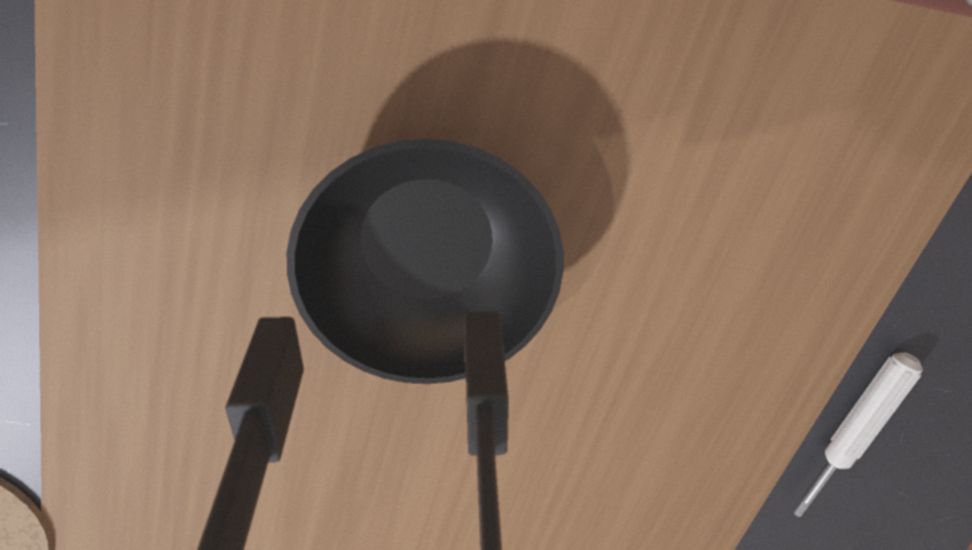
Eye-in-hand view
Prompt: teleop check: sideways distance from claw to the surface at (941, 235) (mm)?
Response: 237 mm to the right.

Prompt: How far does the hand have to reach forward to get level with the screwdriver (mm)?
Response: 93 mm.

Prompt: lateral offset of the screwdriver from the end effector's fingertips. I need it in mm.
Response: 221 mm to the right.

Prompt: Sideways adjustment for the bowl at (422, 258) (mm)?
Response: 5 mm to the right.

